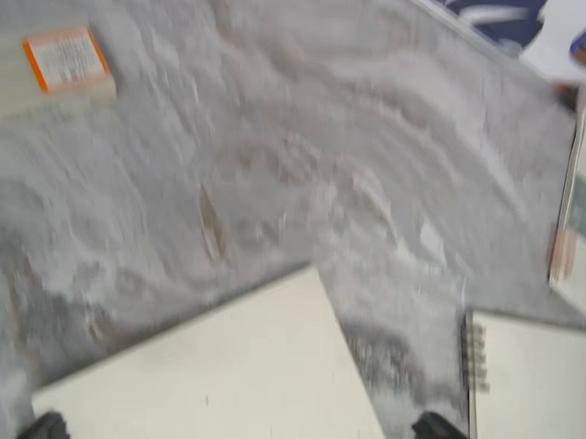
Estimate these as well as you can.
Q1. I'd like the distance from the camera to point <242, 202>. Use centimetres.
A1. 25.6cm

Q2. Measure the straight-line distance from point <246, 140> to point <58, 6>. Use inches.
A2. 6.1in

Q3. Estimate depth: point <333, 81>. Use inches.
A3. 12.8in

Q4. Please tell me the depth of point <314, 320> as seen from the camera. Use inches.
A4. 10.1in

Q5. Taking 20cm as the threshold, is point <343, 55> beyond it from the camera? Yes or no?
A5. yes

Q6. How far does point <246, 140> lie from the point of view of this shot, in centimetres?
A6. 27.1cm

